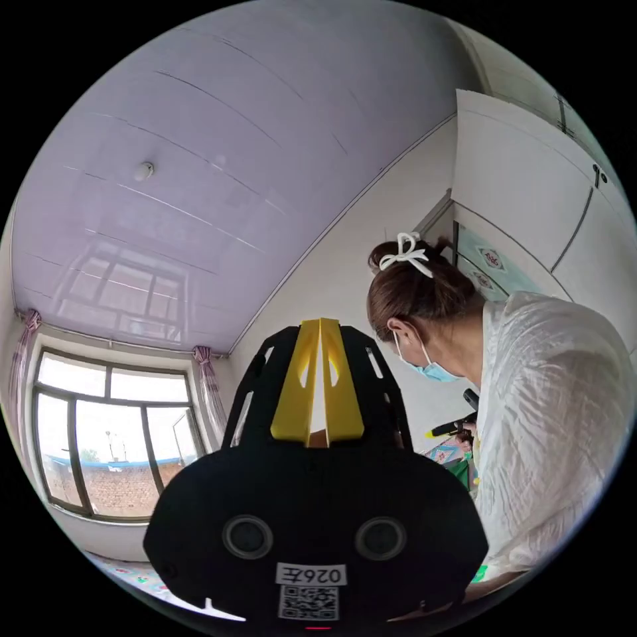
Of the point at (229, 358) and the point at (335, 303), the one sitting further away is the point at (229, 358).
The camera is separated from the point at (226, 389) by 2.32 m.
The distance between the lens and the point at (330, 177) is 1.59 m.
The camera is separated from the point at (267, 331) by 2.38 m.
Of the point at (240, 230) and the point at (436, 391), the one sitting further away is the point at (240, 230).
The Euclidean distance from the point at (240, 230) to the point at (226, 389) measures 2.04 m.
